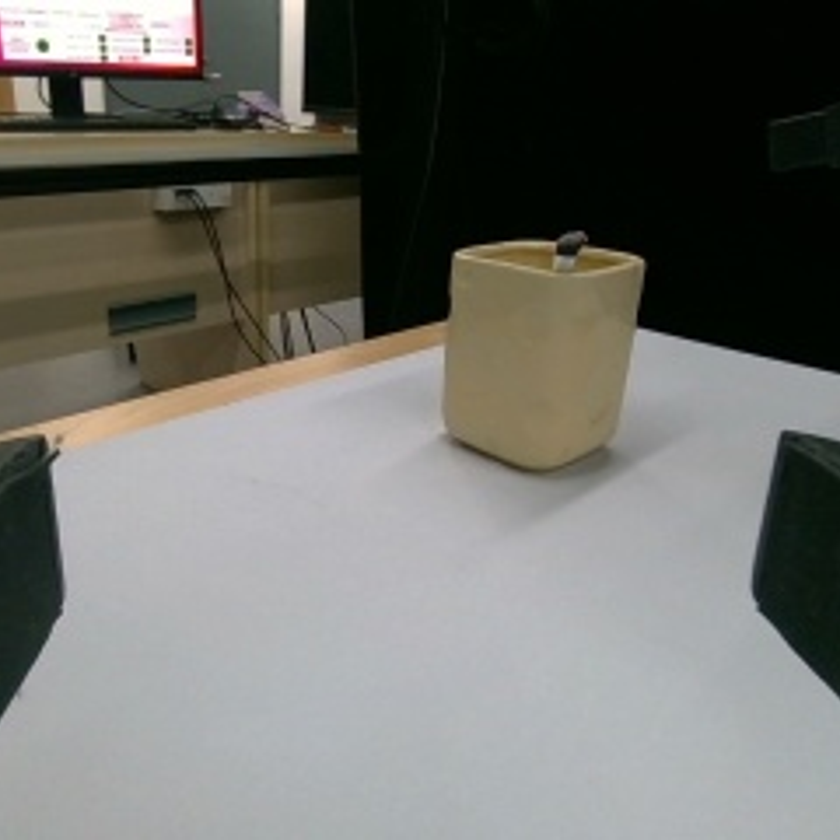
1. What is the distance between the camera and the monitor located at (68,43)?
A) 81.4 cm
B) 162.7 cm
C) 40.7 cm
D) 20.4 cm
B
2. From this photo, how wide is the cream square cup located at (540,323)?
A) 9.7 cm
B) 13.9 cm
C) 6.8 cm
A
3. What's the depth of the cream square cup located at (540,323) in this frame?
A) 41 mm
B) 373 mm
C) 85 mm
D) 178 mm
B
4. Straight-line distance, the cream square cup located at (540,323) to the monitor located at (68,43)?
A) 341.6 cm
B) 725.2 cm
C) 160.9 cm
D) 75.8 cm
C
